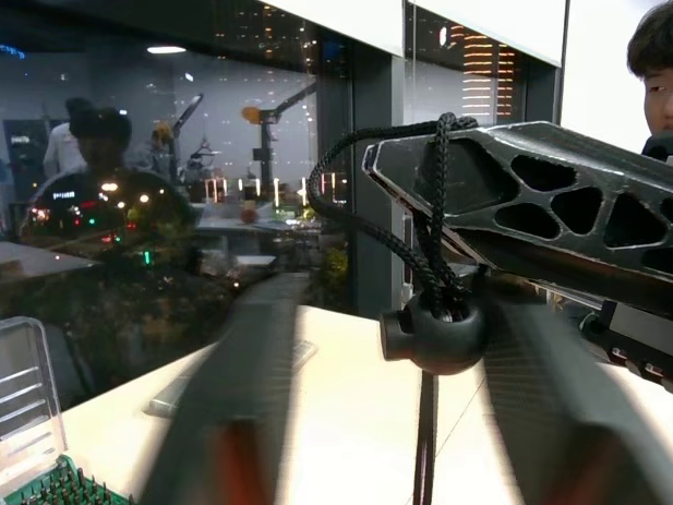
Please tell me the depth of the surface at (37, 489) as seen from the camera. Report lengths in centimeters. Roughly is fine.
Close to 34 centimeters.

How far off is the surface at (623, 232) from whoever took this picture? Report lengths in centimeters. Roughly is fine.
Estimated at 8 centimeters.

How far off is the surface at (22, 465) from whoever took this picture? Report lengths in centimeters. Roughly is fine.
Its depth is about 34 centimeters.

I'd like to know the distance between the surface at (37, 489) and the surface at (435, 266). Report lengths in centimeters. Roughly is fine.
Just about 41 centimeters.

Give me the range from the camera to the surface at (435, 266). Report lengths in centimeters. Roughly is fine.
Depth: 9 centimeters.

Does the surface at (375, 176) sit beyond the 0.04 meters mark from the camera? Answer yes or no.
yes

